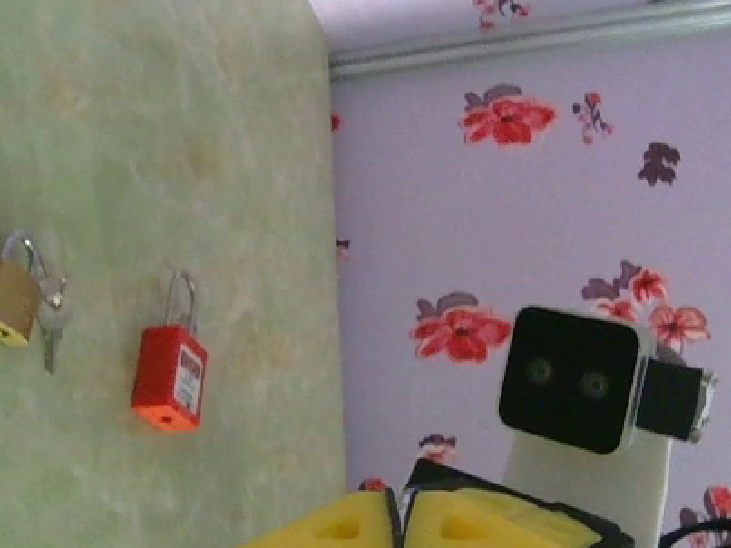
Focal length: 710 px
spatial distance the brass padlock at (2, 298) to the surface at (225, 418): 23.0 centimeters
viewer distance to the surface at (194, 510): 41.5 centimeters
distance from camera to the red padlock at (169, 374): 36.4 centimeters
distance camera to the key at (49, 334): 30.1 centimeters
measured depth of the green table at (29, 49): 30.8 centimeters
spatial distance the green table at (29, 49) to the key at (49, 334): 12.2 centimeters
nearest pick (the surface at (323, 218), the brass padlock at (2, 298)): the brass padlock at (2, 298)
